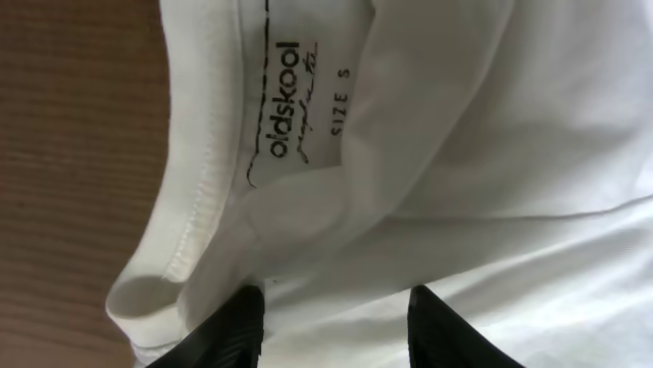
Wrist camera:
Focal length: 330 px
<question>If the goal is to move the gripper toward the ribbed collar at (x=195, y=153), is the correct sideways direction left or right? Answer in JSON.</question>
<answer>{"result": "left"}</answer>
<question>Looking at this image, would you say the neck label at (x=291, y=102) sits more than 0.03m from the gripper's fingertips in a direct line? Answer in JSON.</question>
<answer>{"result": true}</answer>
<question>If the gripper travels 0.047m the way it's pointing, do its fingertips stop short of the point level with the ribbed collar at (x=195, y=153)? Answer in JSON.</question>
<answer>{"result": false}</answer>
